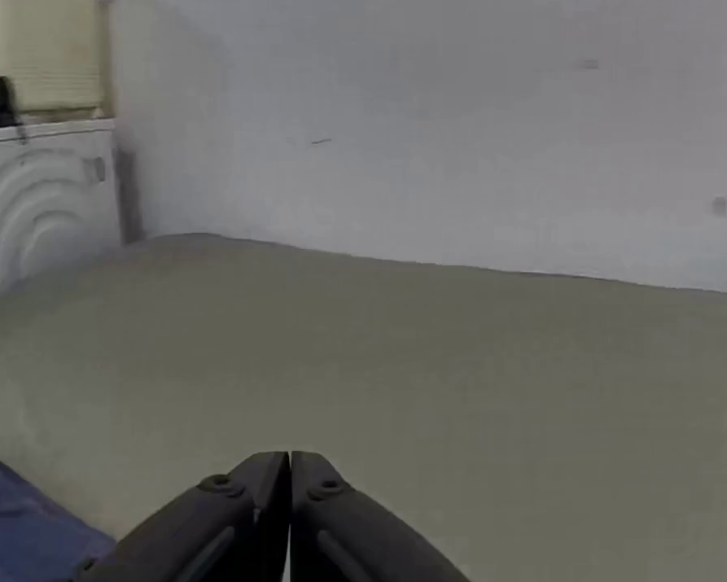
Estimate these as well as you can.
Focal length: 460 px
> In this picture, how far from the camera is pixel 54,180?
About 0.895 metres from the camera.
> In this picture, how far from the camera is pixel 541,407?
About 0.469 metres from the camera.
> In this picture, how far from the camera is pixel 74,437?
About 0.381 metres from the camera.
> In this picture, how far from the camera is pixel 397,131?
About 1.053 metres from the camera.
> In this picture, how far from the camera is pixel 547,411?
About 0.462 metres from the camera.
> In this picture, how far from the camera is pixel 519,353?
About 0.591 metres from the camera.
